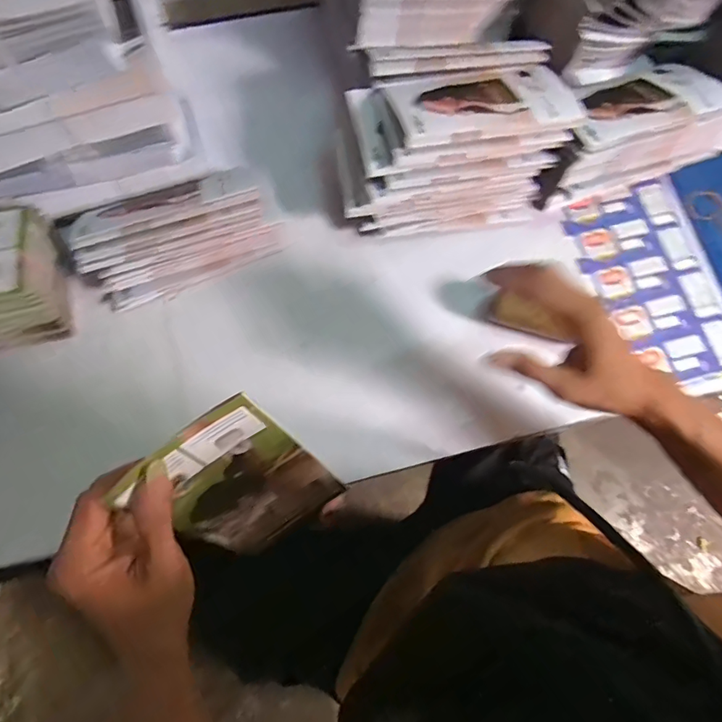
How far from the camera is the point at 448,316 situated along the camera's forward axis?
509mm

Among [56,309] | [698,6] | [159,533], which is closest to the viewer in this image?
[159,533]

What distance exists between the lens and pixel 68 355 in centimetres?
47.6

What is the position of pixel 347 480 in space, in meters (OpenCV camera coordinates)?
(-0.014, 0.120, 0.477)

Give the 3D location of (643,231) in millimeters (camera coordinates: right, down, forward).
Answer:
(326, -149, 548)

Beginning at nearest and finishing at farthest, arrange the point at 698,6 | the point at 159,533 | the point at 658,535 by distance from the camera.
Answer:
1. the point at 159,533
2. the point at 698,6
3. the point at 658,535

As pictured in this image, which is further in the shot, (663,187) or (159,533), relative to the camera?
(663,187)

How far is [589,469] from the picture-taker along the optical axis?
1.238 metres

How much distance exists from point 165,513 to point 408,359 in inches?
11.64

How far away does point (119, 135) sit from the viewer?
0.443 m

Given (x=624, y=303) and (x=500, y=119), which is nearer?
(x=500, y=119)

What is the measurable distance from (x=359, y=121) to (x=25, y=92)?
281 mm

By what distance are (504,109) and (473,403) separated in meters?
0.286

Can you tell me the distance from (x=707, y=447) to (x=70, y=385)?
0.562m

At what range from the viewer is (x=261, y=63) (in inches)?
22.54

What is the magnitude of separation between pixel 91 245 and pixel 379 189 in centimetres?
27.4

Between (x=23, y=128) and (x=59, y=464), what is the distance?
1.008ft

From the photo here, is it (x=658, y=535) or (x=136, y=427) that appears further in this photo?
(x=658, y=535)

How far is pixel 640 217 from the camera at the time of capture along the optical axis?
0.553m

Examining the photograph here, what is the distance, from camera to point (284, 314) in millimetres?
505

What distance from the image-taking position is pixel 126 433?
18.72 inches

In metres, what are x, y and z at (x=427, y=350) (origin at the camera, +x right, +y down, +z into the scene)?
(0.071, -0.011, 0.505)

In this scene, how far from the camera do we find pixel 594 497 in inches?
49.04
